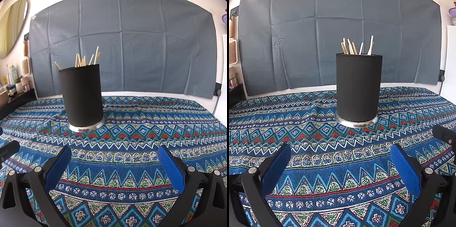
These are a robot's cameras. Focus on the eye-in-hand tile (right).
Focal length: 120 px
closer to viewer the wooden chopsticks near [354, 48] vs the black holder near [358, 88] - The black holder.
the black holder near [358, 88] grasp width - 9.8 cm.
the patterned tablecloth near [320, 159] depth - 20.2 cm.
